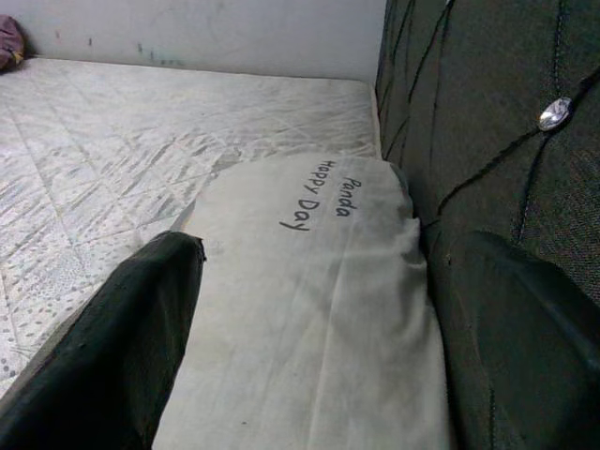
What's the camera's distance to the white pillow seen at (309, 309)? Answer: 30.1 centimeters.
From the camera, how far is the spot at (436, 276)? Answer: 36.3 centimeters.
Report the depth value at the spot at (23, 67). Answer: 128.5 centimeters.
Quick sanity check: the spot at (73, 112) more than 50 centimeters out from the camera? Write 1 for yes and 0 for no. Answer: 1
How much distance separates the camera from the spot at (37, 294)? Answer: 53.0 centimeters.
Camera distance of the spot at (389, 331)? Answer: 30.4 centimeters.
